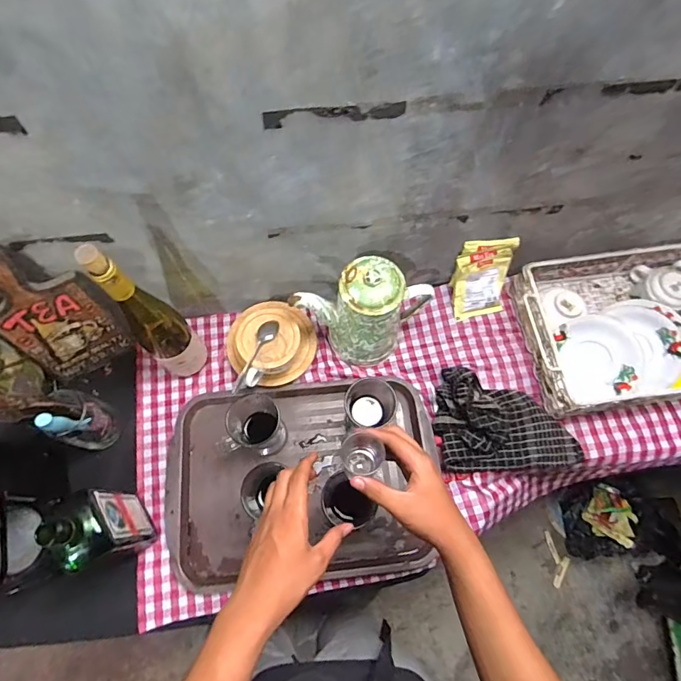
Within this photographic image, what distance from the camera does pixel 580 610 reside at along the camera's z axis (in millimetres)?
1318

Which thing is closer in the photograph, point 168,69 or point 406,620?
point 168,69

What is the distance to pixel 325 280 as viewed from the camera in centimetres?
73.7

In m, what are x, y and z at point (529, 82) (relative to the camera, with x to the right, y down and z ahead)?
(0.190, -0.261, 0.437)

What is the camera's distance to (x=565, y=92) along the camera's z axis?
45.6 cm

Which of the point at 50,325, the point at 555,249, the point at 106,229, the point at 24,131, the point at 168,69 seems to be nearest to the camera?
the point at 168,69

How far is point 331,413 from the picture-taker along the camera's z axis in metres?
0.759

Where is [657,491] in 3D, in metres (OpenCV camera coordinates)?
(0.872, 0.416, 1.193)

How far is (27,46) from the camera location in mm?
344

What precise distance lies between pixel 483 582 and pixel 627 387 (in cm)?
45.7

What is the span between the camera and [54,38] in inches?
13.36

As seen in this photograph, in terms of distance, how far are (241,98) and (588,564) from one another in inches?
62.75

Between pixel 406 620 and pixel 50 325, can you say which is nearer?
pixel 50 325

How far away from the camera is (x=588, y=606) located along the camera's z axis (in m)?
1.325

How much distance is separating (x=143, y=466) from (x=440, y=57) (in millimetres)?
710

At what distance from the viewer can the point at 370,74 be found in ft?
1.328

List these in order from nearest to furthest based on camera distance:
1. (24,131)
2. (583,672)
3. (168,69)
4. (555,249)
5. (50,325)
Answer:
(168,69) → (24,131) → (50,325) → (555,249) → (583,672)

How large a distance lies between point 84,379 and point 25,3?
0.602 meters

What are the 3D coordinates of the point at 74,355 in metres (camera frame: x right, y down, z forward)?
(-0.449, 0.026, 0.732)

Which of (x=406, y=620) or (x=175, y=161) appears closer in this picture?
(x=175, y=161)

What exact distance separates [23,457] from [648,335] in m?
1.009

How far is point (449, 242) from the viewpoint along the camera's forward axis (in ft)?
2.311

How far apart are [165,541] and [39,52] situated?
63.5 cm
